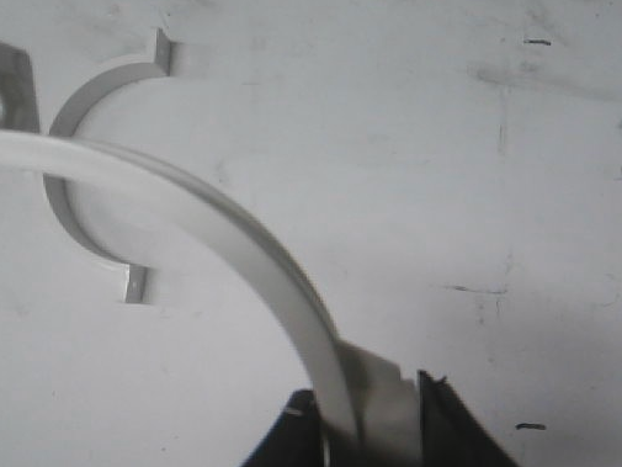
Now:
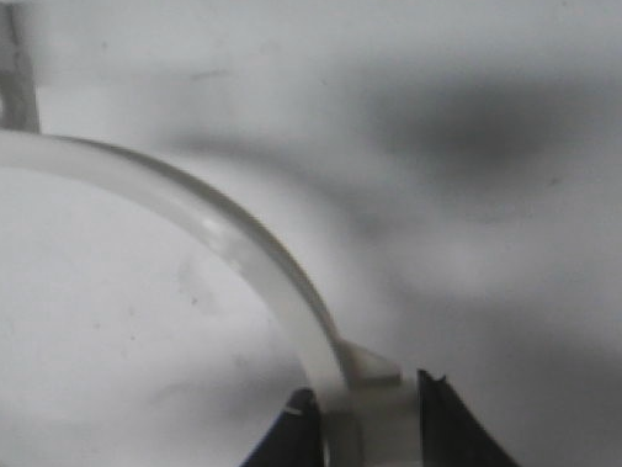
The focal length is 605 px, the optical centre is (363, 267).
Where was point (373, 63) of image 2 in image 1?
[321, 86]
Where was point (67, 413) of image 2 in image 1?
[145, 223]
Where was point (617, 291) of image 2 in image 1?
[418, 205]
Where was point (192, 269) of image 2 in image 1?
[221, 164]
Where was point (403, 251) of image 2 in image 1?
[320, 171]
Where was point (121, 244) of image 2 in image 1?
[190, 147]
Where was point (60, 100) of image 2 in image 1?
[180, 80]
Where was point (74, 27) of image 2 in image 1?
[193, 51]
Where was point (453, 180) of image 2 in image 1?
[349, 142]
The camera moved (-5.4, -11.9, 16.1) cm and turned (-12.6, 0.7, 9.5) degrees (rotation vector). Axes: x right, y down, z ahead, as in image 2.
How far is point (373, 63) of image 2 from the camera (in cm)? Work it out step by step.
In image 1: (321, 86)
Lens distortion: small
Without the rotation = (321, 86) rotated by (12.6, -0.7, -9.5) degrees = (265, -60)
Shift in y = -60 - 63 = -123 px
Pixels from centre = -60 - 267 = -327 px
Depth = (focal length · move down - pixels from centre · move ahead) / shift = (605 · (-11.9) - (-327) · 16.1) / (-123) = (-7199.5 - (-5264.7)) / (-123) = -1934.8 / (-123) = 15.7 cm
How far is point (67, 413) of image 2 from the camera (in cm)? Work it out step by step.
In image 1: (145, 223)
Lens distortion: small
Without the rotation = (145, 223) rotated by (12.6, -0.7, -9.5) degrees = (113, 124)
Shift in y = 124 - 413 = -289 px
Pixels from centre = 124 - 267 = -143 px
Depth = (focal length · move down - pixels from centre · move ahead) / shift = (605 · (-11.9) - (-143) · 16.1) / (-289) = (-7199.5 - (-2302.3)) / (-289) = -4897.2 / (-289) = 16.9 cm
